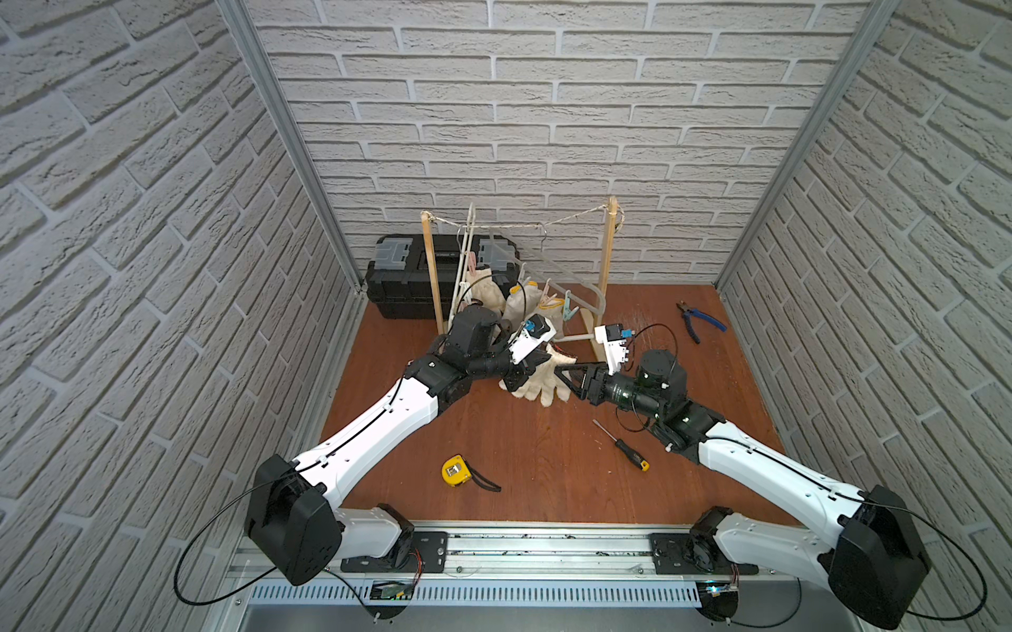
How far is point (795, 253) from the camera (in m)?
0.937
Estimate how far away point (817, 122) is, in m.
0.846
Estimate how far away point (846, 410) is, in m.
0.786
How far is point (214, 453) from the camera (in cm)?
68.8
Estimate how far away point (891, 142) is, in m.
0.691
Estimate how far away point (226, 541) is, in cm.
72.4
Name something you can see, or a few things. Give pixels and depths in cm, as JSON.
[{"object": "yellow tape measure", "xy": [456, 470], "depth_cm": 83.3}, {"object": "blue handled pliers", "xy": [688, 313], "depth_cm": 114.7}]
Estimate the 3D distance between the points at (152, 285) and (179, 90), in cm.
31.5
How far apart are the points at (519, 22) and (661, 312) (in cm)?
81.8
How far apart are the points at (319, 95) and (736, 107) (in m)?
0.923
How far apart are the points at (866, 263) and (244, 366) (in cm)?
123.9
